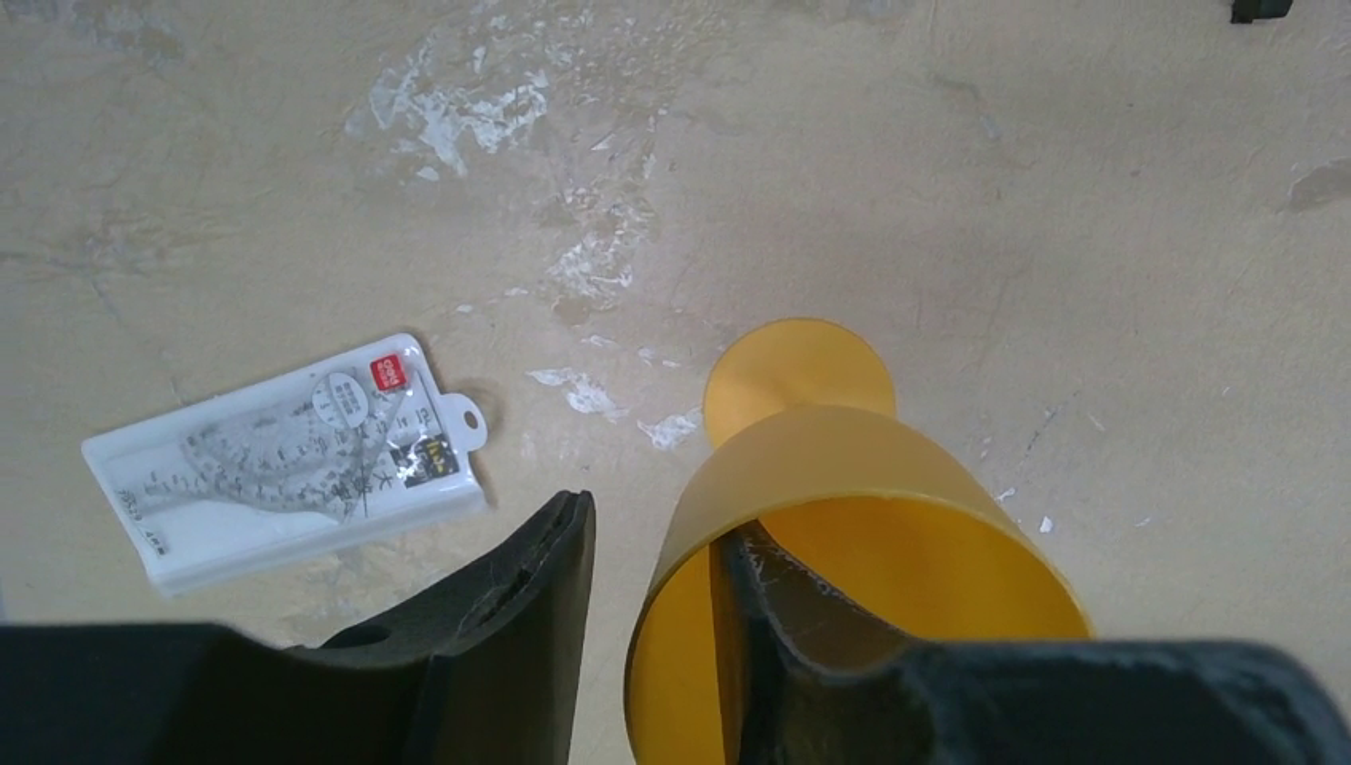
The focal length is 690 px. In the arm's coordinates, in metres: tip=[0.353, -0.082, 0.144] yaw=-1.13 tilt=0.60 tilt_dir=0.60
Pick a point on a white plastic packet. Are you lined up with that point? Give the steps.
White plastic packet: at (311, 462)
Where the gripper would land, going straight down: (698, 376)
Offset right in the image ≈ -0.169 m
Offset up in the image ≈ -0.044 m
Image right, in the arm's axes = (cos(yaw), sin(yaw)) = (cos(-1.13), sin(-1.13)) = (0.427, -0.904)
Image up, in the arm's axes = (-sin(yaw), cos(yaw)) = (0.904, 0.427)
Move = offset right × image right + offset up × image up = -0.169 × (0.427, -0.904) + (-0.044) × (0.904, 0.427) = (-0.112, 0.134) m
New position = tip + move = (0.353, -0.082) + (-0.112, 0.134) = (0.241, 0.052) m
Length of the move = √((-0.112)² + 0.134²) = 0.175 m
Lined up (within 0.02 m)? 0.175 ≥ 0.02, so no
